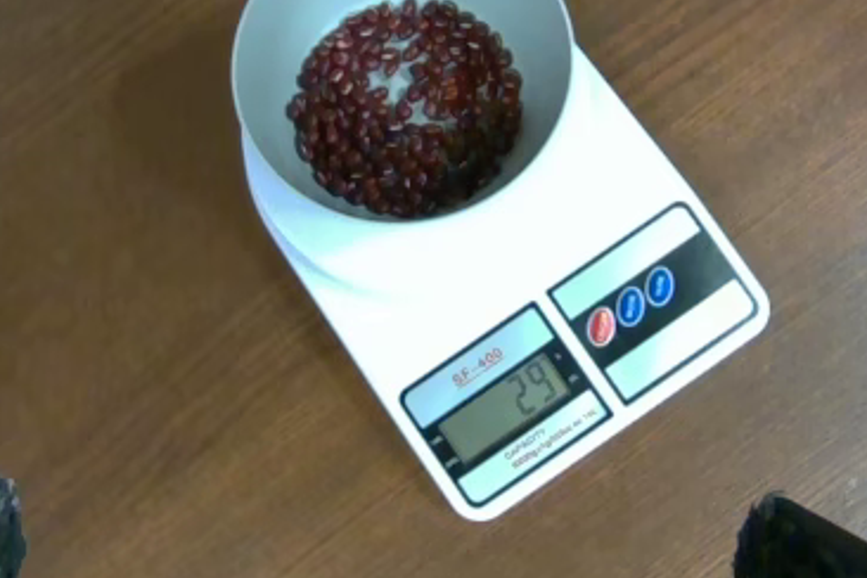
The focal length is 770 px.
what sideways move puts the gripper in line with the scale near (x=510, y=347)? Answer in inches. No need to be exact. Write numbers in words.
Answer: Two inches right.
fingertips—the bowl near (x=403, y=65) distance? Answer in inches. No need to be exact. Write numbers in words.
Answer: Ten inches.
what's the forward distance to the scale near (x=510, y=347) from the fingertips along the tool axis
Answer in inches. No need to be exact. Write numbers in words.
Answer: Eight inches.
